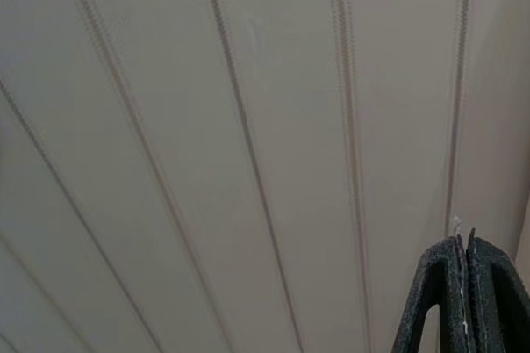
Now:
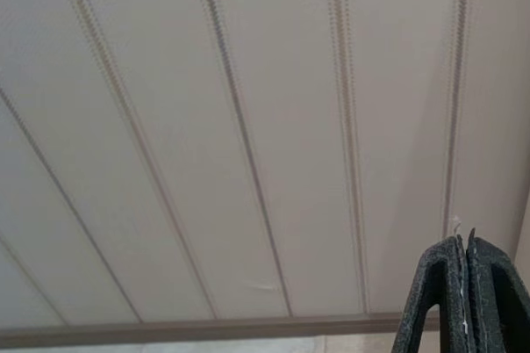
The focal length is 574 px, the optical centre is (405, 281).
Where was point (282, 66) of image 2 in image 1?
[308, 207]
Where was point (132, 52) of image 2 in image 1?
[190, 199]
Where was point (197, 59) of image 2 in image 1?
[242, 204]
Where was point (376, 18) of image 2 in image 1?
[383, 177]
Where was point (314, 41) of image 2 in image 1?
[334, 192]
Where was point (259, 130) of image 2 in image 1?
[287, 249]
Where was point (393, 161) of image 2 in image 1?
[396, 269]
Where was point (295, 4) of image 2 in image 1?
[320, 169]
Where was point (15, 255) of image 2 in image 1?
[79, 335]
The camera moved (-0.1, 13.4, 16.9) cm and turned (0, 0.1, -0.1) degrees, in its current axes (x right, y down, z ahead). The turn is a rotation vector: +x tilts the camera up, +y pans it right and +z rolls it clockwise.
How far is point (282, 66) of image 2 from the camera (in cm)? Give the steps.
Same point in image 1: (308, 207)
Lens distortion: small
Without the rotation = (308, 207) rotated by (0, -0.1, 0.1) degrees = (307, 207)
Shift in y = 207 - 66 = 141 px
Pixels from centre = 207 - 281 = -74 px
Depth = (focal length × move down - pixels from centre × move ahead) / shift = (574 × 13.4 - (-74) × 16.9) / 141 = (7691.6 - (-1250.6)) / 141 = 8942.2 / 141 = 63.4 cm
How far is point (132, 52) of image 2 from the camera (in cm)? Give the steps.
Same point in image 1: (190, 199)
Lens distortion: small
Without the rotation = (190, 199) rotated by (0, -0.1, 0.1) degrees = (189, 199)
Shift in y = 199 - 52 = 147 px
Pixels from centre = 199 - 281 = -82 px
Depth = (focal length × move down - pixels from centre × move ahead) / shift = (574 × 13.4 - (-82) × 16.9) / 147 = (7691.6 - (-1385.8)) / 147 = 9077.4 / 147 = 61.8 cm
